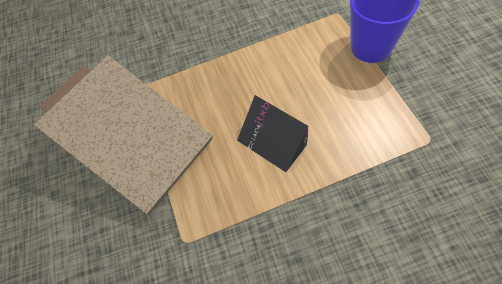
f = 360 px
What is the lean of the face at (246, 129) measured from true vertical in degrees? 44°
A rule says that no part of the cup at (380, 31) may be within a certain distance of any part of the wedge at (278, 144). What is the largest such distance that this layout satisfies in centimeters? 16.2 cm
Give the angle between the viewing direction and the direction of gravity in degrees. 28°
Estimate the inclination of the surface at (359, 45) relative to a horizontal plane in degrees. 82°
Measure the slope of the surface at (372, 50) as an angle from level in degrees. 82°
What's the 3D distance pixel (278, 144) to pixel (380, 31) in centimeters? 20.6 cm
